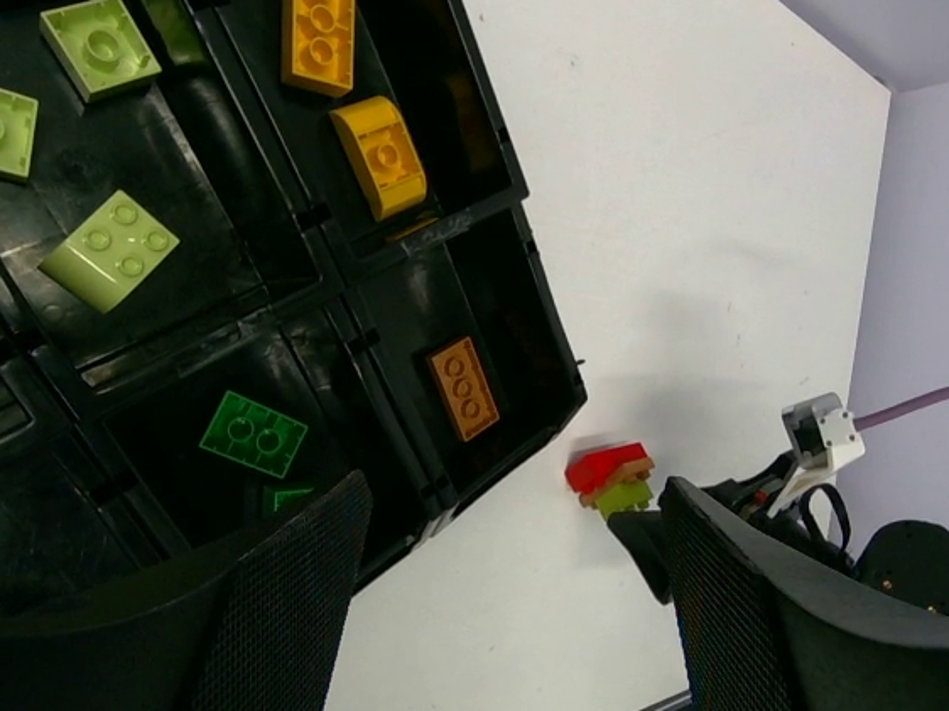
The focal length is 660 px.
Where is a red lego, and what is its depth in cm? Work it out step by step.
Pixel: (591, 472)
Edge pixels: (571, 484), (639, 442)
Size in pixels = sqrt((639 - 571)**2 + (484 - 442)**2) = 80 px
Real size ~ 6.5 cm
Distance = focal length * real size / size in pixels = 660 * 6.5 / 80 = 53.6 cm
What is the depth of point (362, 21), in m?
0.37
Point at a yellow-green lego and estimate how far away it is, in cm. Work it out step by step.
Pixel: (122, 244)
Edge pixels: (71, 292), (149, 214)
Size in pixels = sqrt((149 - 71)**2 + (292 - 214)**2) = 110 px
Real size ~ 4.8 cm
Distance = focal length * real size / size in pixels = 660 * 4.8 / 110 = 28.8 cm
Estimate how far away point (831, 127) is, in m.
0.72
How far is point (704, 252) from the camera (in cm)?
60.5
